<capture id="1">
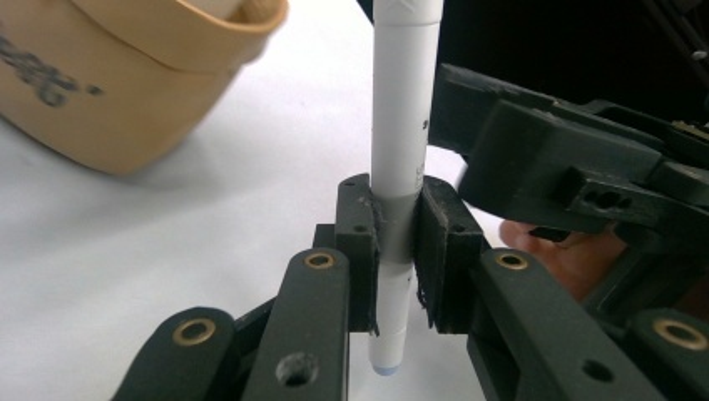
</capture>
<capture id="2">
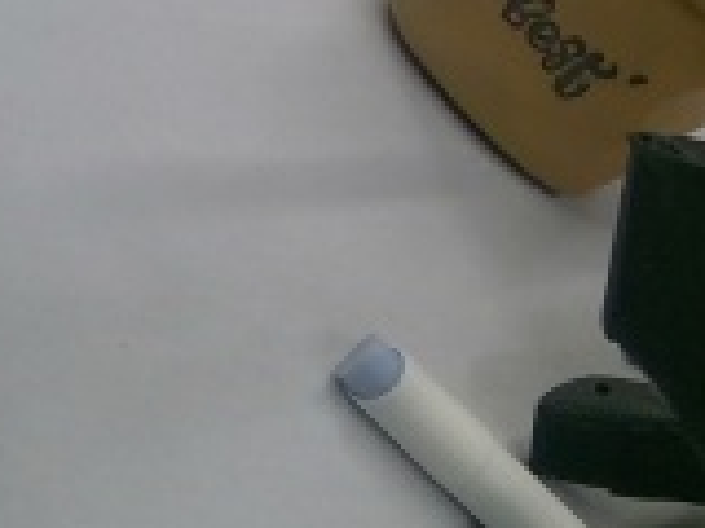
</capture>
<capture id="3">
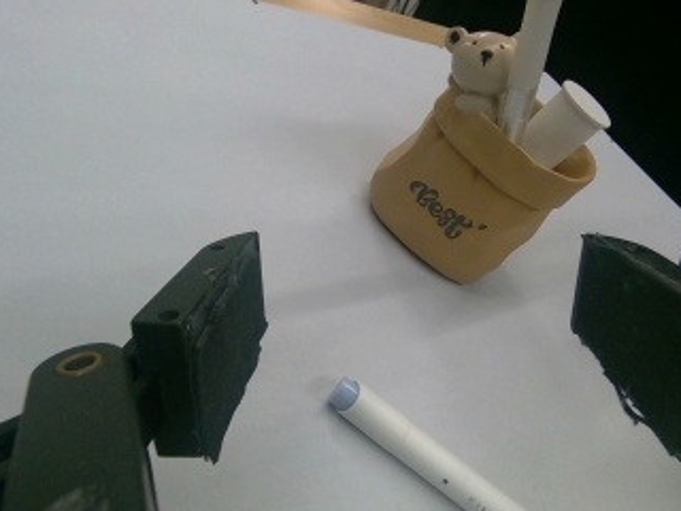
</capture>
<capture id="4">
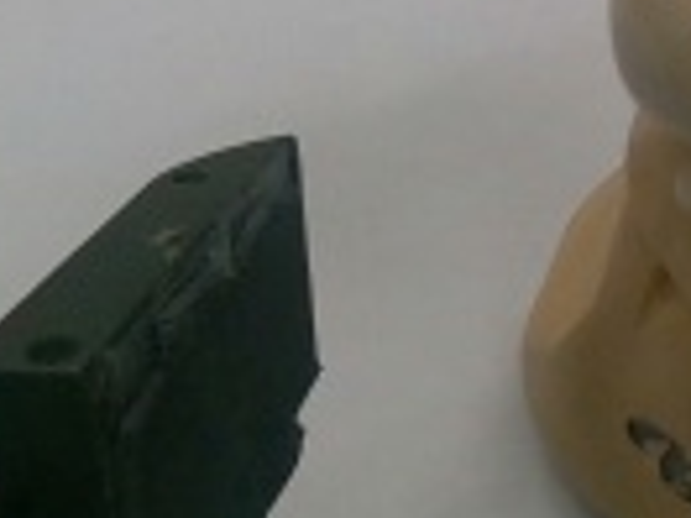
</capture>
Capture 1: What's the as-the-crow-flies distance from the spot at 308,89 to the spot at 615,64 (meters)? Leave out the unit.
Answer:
0.997
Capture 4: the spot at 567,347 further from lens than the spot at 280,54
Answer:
no
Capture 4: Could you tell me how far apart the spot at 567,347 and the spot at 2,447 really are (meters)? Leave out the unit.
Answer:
0.088
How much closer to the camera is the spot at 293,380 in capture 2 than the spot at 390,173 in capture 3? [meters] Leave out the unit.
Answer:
0.052
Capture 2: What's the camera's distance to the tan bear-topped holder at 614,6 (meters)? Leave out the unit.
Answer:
0.217
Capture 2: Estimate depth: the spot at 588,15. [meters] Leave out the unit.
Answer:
0.219
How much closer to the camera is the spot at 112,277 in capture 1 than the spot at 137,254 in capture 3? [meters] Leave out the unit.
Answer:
0.056
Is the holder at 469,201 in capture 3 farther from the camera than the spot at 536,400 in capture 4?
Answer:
yes
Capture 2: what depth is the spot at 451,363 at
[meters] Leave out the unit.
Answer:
0.200
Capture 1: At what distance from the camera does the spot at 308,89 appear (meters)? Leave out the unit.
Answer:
0.267
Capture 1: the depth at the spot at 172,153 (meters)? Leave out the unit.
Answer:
0.157
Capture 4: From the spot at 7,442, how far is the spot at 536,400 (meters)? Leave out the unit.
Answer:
0.103
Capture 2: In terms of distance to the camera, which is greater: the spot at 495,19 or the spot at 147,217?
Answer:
spot at 495,19
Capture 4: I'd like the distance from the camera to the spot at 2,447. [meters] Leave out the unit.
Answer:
0.071
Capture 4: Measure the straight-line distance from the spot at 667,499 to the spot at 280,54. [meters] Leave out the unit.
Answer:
0.116
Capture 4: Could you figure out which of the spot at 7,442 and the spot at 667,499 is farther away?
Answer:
spot at 667,499
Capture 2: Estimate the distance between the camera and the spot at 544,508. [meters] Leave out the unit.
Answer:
0.179
